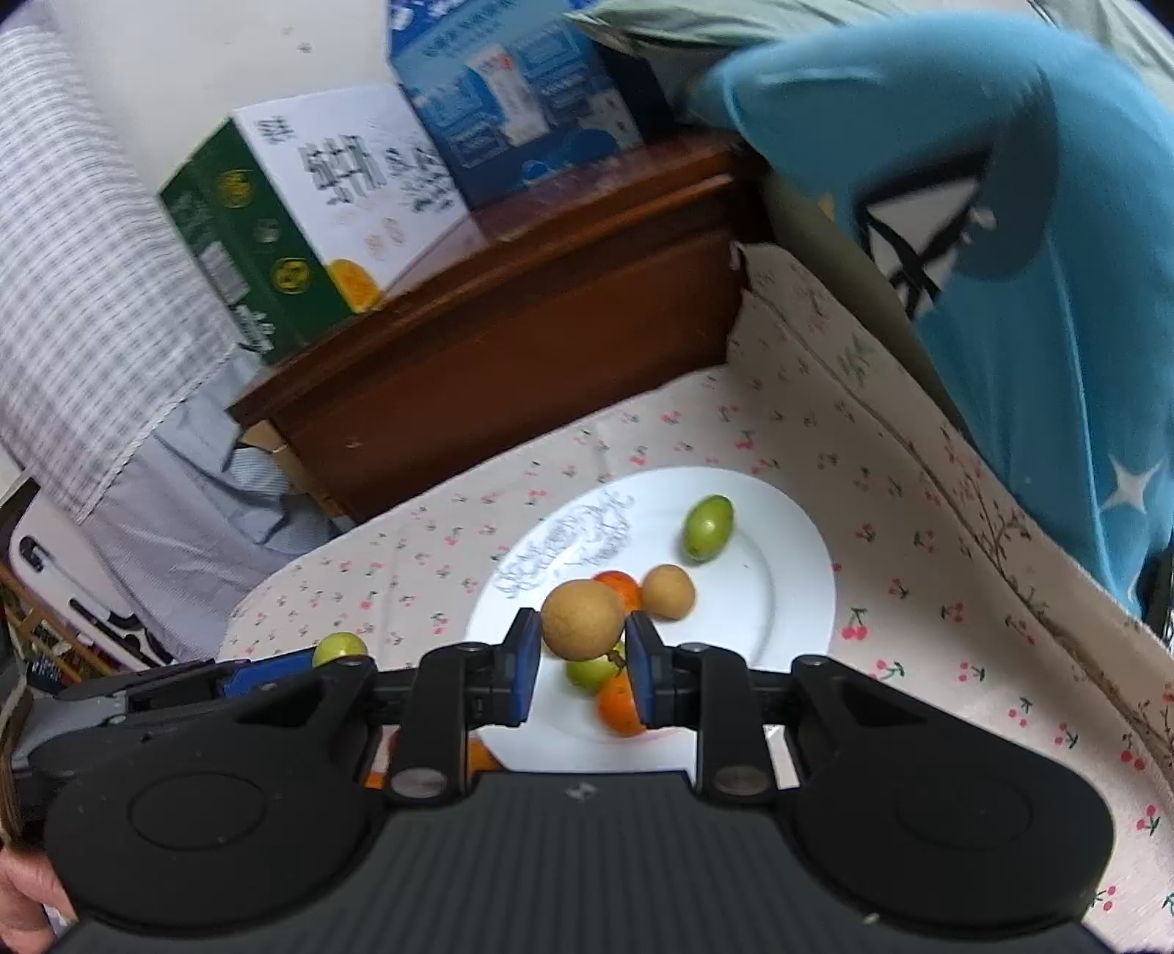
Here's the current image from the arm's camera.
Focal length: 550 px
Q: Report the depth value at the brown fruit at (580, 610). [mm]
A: ~142 millimeters.
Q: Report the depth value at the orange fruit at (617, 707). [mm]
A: ~227 millimeters.
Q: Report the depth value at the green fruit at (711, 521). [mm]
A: ~280 millimeters.
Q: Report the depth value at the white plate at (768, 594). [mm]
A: ~257 millimeters.
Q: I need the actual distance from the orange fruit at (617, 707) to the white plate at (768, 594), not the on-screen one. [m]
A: ~0.093 meters.
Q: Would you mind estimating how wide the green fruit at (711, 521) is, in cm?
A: ~2.6 centimeters.
